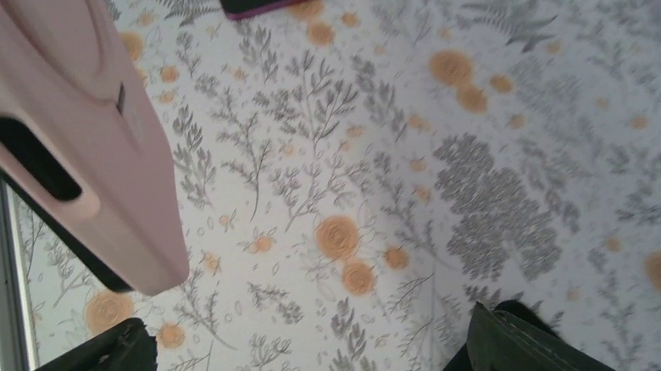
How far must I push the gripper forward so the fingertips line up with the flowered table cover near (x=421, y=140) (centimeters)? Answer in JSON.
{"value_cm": 28.4}
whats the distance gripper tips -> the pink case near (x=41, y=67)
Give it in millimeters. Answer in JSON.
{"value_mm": 83}
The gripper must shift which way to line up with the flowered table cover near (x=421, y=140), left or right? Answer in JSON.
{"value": "right"}
